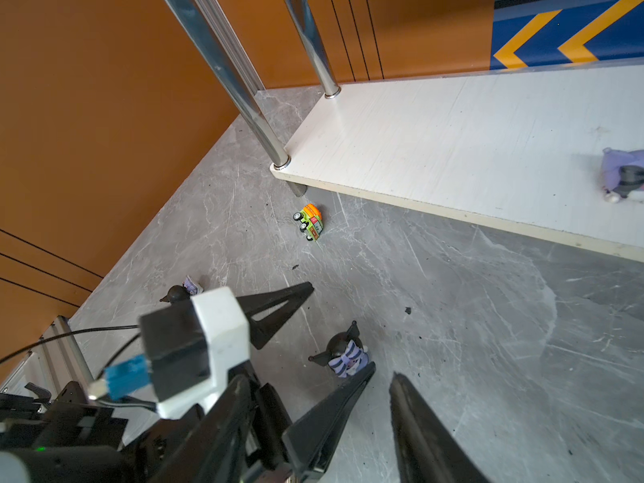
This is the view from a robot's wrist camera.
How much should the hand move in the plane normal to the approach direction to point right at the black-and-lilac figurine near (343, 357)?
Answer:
right by 1.0 inches, down by 4.6 inches
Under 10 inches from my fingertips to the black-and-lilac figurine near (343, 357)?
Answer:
yep
